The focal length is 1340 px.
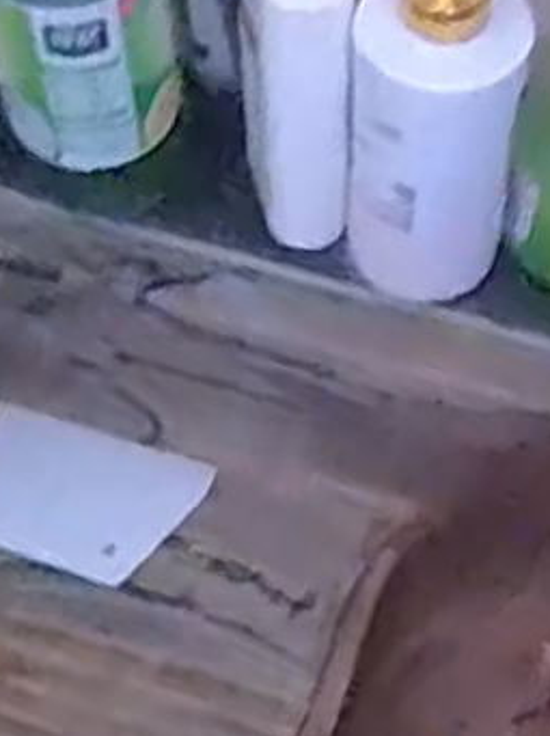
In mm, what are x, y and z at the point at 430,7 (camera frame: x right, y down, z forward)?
(62, -143, 530)

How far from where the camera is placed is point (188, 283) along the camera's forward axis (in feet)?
2.222

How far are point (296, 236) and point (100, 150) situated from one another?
0.341ft

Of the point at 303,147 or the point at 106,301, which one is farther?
the point at 106,301

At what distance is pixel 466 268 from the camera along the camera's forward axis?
2.144 feet

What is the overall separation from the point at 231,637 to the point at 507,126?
0.923 feet

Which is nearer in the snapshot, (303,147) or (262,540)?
(303,147)

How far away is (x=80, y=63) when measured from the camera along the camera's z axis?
590 millimetres

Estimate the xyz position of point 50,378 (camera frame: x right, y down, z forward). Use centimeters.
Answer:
(-12.0, 0.6, 72.2)

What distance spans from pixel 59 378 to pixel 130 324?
0.158 ft

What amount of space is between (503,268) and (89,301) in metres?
0.222

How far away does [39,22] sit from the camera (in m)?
0.569

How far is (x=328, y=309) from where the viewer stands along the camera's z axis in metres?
0.675

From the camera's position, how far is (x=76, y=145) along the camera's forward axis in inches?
25.23

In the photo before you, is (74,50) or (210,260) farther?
(210,260)

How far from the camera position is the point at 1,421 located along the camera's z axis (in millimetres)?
721

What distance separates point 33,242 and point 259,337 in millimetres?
135

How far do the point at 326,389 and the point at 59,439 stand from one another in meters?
0.148

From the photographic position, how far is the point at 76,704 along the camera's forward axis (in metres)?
0.632

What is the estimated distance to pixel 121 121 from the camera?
0.630 meters

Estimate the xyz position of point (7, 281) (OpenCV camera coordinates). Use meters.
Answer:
(-0.142, -0.046, 0.715)
